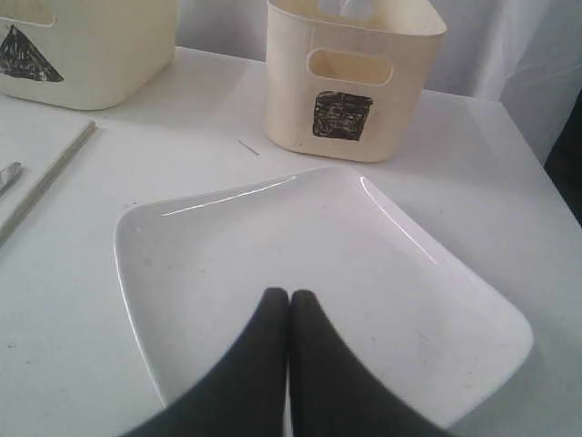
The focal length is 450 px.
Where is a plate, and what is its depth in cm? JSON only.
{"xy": [317, 236], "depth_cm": 38.1}
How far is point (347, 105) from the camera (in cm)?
41.6
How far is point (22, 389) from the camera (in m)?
0.25
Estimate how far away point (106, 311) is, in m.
0.30
